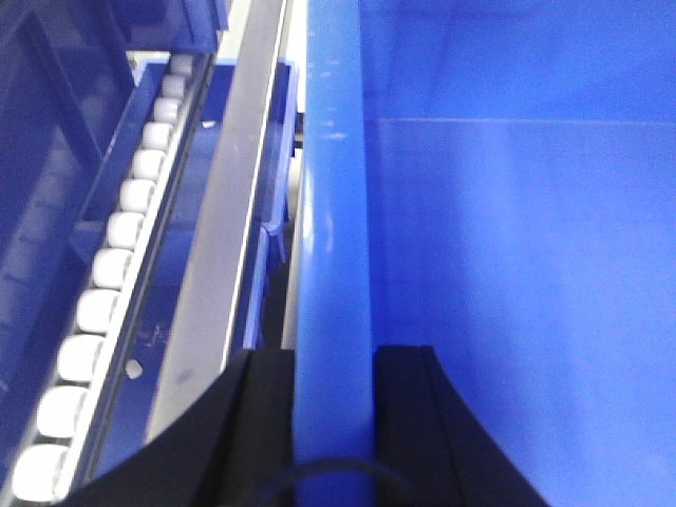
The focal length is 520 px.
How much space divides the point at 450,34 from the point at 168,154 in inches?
12.10

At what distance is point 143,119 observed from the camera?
0.511m

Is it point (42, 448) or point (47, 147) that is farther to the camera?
point (47, 147)

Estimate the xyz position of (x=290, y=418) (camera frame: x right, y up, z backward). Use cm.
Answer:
(-0.6, -3.3, -9.2)

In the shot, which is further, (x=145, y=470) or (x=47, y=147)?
(x=47, y=147)

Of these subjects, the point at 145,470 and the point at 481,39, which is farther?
the point at 481,39

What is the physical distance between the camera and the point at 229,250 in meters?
0.358

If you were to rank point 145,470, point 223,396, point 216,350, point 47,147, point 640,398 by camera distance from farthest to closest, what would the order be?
point 47,147 > point 216,350 > point 640,398 > point 223,396 > point 145,470

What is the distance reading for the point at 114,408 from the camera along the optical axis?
353mm

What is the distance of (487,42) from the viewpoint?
284 millimetres

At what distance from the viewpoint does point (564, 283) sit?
286mm

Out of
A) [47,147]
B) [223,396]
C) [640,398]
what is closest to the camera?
[223,396]

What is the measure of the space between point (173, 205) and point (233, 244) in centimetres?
13.6

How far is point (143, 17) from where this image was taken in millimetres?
511

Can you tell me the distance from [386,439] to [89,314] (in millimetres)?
342

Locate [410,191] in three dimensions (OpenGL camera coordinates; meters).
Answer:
(0.053, 0.023, -0.319)

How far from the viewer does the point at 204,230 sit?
0.363 metres

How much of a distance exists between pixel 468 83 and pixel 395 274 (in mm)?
121

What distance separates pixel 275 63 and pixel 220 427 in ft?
1.477

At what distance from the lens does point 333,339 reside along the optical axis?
10.1 cm

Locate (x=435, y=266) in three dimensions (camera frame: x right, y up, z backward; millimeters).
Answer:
(63, -20, -295)

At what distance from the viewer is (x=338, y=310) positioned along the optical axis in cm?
10.8

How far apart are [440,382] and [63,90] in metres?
0.373
